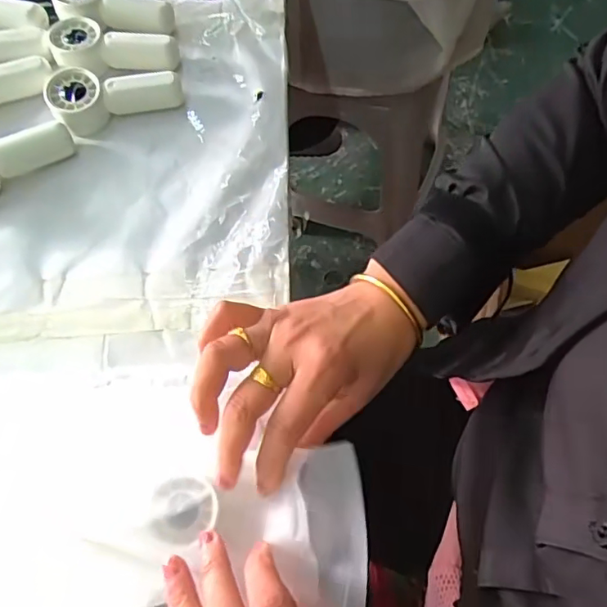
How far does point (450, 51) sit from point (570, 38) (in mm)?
1011

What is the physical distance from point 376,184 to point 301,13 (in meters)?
0.631

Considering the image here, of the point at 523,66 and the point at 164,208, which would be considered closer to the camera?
the point at 164,208

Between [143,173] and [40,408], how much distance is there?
20.7 cm

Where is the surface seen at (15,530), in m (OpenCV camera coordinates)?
(-0.187, 0.148, 0.352)

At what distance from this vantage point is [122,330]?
0.403m

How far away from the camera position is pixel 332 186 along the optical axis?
132.3 cm

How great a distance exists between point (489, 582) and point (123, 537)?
0.206 meters

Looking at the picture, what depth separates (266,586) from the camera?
26.7 centimetres

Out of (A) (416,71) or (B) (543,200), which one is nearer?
(B) (543,200)

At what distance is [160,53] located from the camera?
1.594 feet

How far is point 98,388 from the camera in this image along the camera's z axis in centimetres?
38.4

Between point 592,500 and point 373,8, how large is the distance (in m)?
0.668

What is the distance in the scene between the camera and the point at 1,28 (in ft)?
1.655

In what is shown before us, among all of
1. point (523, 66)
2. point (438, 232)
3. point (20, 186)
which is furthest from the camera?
point (523, 66)

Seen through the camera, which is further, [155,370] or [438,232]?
[155,370]

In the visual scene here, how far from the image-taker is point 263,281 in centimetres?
41.5

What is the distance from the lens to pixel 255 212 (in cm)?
44.2

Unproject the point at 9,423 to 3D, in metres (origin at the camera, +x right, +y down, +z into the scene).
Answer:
(-0.209, 0.085, 0.385)

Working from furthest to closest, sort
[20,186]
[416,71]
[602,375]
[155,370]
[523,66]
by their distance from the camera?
[523,66]
[416,71]
[20,186]
[155,370]
[602,375]

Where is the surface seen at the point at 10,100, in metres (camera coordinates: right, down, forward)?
(-0.260, -0.181, 0.481)

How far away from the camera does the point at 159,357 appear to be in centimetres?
39.3

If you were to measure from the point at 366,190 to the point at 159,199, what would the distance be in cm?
90.9
